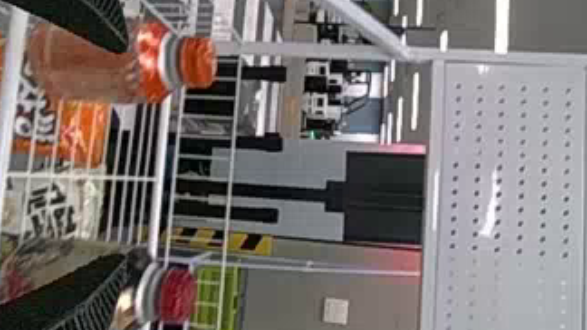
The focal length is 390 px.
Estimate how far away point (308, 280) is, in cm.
207.0
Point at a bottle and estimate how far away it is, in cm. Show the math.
Location: (167, 62)
Edge pixels: (29, 62), (216, 62)
Span in pixels = 216 - 29 = 187 px
Physical span ~ 13.7 cm
Depth = focal length * physical span / span in pixels = 390 * 13.7 / 187 = 28.6 cm
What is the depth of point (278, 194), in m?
1.385
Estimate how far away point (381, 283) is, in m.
1.992
